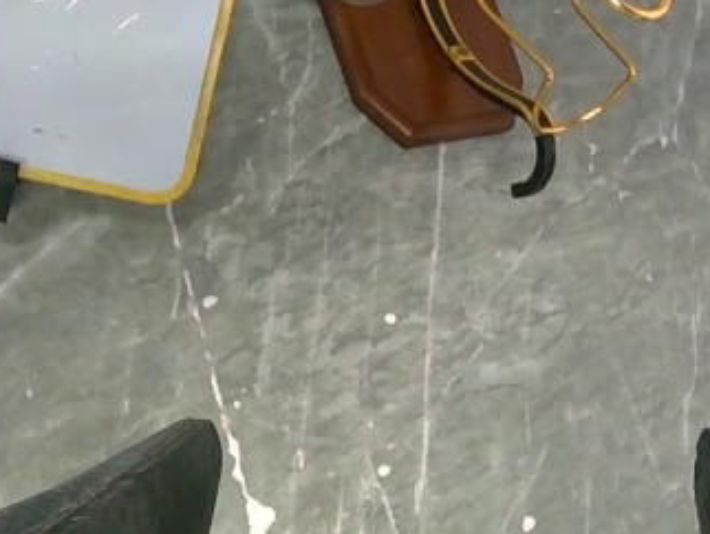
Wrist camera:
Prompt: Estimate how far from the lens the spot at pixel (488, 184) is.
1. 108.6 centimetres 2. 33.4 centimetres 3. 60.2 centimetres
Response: 3

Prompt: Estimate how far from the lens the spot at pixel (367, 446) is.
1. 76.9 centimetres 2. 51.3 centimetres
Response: 2

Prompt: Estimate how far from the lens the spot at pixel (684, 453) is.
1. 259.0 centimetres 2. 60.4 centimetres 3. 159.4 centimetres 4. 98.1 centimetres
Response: 2

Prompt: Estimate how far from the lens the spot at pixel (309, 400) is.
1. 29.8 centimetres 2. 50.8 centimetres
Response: 2

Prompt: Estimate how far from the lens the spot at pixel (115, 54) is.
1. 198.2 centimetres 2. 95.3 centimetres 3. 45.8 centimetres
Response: 3

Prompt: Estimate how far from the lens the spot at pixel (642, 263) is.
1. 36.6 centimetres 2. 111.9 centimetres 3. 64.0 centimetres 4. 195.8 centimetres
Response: 3

